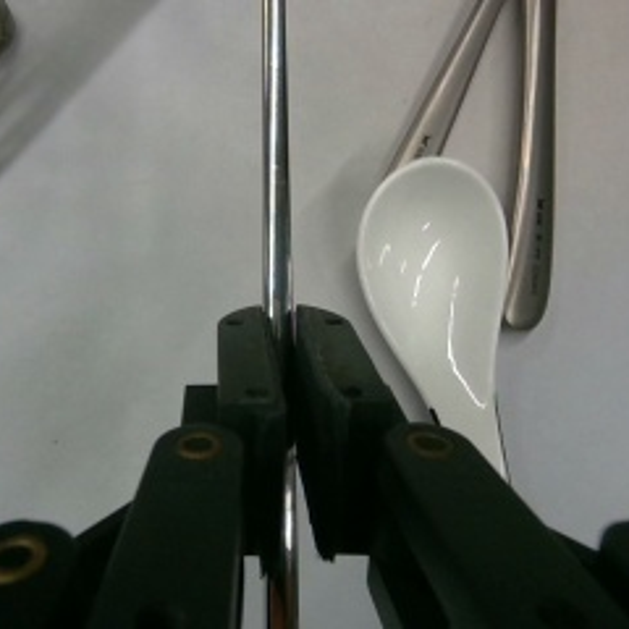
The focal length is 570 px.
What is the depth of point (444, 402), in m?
0.156
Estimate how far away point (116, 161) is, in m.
0.172
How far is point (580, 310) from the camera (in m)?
0.171
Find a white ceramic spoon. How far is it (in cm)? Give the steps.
Pixel: (431, 242)
Edge pixels: (432, 158), (432, 410)
Size in the image = 410 - 158 = 252 px
True size ≈ 6.8 cm
Distance from the camera = focal length · true size / size in the image = 570 · 6.8 / 252 = 15.4 cm
